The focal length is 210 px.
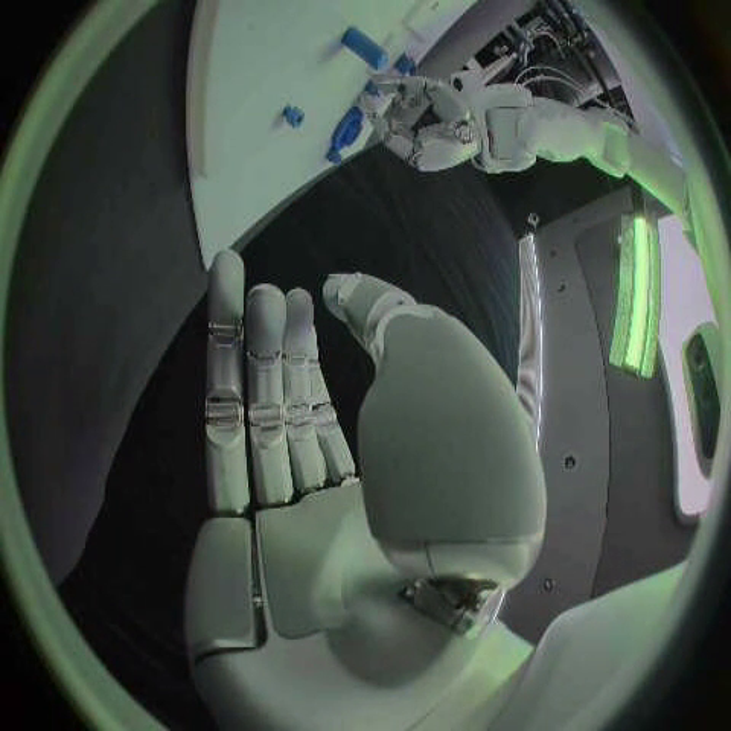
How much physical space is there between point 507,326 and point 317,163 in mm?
1937

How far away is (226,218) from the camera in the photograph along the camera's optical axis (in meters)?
0.163

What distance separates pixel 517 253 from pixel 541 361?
49.33 inches

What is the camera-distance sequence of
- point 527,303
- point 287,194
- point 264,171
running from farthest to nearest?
point 527,303, point 287,194, point 264,171

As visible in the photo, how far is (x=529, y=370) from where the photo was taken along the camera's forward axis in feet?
5.118

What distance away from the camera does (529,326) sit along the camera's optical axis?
1722 millimetres

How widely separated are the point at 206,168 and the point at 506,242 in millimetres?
2573

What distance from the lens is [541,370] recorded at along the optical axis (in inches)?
56.76

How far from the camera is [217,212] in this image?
0.470 ft

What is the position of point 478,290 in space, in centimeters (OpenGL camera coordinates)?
(82.3, 41.7, -125.6)

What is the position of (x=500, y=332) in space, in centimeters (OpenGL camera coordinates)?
(115.3, 21.1, -145.9)

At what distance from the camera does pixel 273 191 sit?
21.1cm

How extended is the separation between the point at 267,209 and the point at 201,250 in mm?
110

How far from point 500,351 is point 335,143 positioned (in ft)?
5.558

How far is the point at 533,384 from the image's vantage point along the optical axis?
1463 millimetres

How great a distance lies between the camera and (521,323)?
1.816 meters

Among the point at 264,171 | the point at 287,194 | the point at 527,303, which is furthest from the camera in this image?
the point at 527,303

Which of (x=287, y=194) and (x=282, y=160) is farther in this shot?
(x=287, y=194)

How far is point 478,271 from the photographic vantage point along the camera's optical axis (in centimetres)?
127.1

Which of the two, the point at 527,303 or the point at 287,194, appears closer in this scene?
the point at 287,194

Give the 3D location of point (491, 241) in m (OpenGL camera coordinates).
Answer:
(1.154, 0.876, -1.477)

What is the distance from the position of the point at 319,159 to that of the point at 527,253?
9.749 ft
